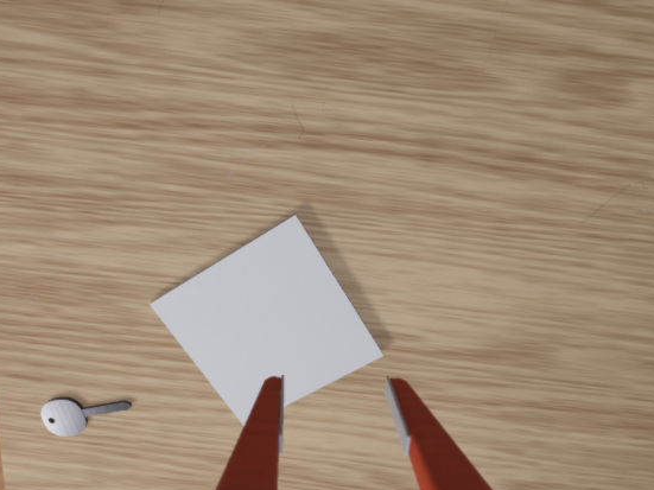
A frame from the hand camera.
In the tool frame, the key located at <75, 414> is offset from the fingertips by 13 centimetres to the left, 10 centimetres down and 12 centimetres forward.
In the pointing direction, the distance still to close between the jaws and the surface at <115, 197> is 12 centimetres.
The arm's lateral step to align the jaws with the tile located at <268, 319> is 2 centimetres to the left.
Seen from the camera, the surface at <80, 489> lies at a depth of 29 centimetres.
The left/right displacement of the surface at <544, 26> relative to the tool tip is 9 centimetres to the right.
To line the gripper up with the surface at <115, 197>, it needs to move 9 centimetres to the left.
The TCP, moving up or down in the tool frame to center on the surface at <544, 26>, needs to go 9 centimetres up.
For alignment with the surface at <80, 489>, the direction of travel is left.
